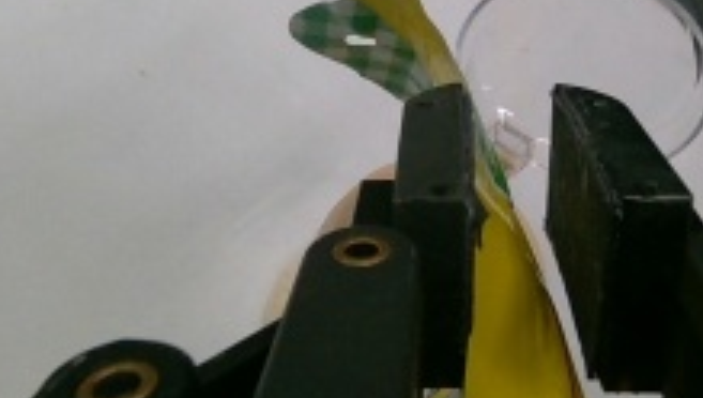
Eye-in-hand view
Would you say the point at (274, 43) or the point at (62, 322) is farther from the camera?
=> The point at (274, 43).
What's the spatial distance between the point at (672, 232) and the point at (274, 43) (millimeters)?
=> 291 millimeters.
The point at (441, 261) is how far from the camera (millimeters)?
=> 79 millimeters.
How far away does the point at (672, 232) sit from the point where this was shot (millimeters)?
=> 74 millimeters.
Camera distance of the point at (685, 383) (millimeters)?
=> 72 millimeters.
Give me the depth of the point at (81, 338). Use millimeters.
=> 277 millimeters.
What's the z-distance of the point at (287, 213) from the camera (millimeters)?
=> 317 millimeters.
